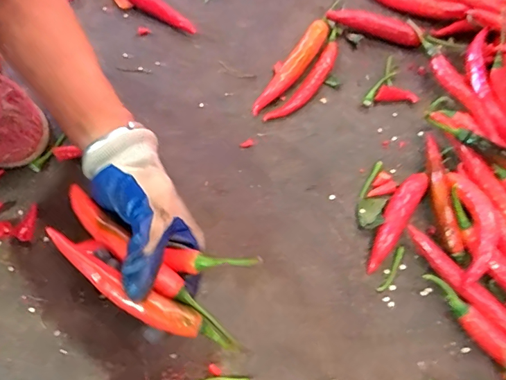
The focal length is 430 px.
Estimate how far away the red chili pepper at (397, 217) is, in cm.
40.2
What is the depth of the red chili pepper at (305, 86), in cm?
46.3
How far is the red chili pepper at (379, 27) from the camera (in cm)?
48.0
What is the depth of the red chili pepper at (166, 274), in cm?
31.9
